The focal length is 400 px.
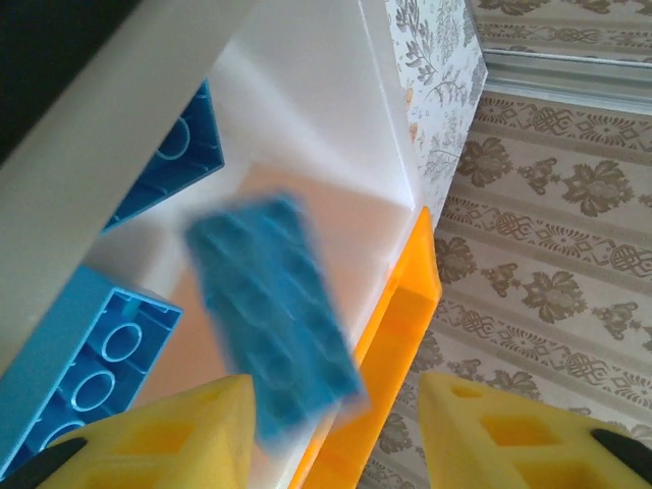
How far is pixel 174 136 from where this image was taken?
0.111 m

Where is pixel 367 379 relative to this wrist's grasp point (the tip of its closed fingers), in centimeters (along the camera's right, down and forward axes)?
(2.1, 4.8, 15.0)

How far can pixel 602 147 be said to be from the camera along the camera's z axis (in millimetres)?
462

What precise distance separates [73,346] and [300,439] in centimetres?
7.3

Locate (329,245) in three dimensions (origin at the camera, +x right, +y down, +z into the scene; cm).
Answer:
(0.0, 0.0, 15.2)

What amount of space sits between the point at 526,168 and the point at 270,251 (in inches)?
19.11

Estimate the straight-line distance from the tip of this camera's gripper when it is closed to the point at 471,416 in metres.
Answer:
0.034

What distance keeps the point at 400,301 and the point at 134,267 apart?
16.3cm

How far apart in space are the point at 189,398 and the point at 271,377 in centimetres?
3.0

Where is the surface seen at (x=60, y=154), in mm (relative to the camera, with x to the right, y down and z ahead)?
(-28, -9, 41)

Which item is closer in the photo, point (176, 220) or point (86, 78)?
point (86, 78)

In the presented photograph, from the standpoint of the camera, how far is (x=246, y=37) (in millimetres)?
100

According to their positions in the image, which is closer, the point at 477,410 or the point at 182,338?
the point at 477,410

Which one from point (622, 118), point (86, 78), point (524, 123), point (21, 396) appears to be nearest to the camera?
point (86, 78)

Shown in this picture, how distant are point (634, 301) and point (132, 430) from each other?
53.5cm

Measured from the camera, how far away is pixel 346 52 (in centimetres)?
9.0

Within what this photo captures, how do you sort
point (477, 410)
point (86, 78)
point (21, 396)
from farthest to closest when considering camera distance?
point (21, 396), point (477, 410), point (86, 78)

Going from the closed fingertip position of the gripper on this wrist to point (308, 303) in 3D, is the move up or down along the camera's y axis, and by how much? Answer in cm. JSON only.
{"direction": "up", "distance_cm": 1.8}

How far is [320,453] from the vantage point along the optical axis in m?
0.236

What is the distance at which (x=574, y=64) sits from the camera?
0.450 metres

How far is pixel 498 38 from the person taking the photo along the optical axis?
456mm

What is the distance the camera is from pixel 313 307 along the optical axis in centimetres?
11.1

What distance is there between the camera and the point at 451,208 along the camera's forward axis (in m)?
0.553

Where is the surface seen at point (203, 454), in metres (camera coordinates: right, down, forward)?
(-0.019, 0.032, 0.060)

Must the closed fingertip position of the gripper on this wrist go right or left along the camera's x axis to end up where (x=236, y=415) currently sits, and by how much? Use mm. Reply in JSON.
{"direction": "left", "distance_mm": 20}

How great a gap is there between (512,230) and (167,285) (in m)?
0.465

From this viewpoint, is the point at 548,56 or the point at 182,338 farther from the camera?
the point at 548,56
